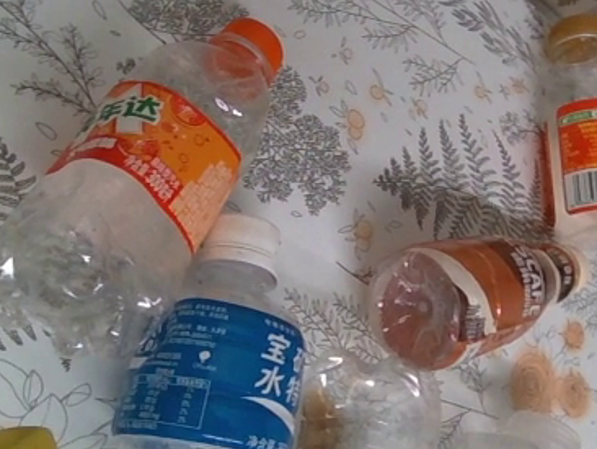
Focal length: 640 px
Operator: Need depth of the blue-label bottle near x=204, y=382 from the camera. Round it.
Robot: 21 centimetres
Operator: Need depth of the orange-label bottle near x=147, y=195 from the camera. Round it.
Robot: 21 centimetres
Operator: Need depth of the spot at x=356, y=400 from the camera. Round it.
Robot: 31 centimetres
Operator: Need depth of the spot at x=194, y=387 from the camera. Round it.
Robot: 21 centimetres
Operator: Need depth of the spot at x=0, y=438 from the camera. Round it.
Robot: 9 centimetres
Operator: Need depth of the spot at x=462, y=441 from the camera. Round it.
Robot: 32 centimetres
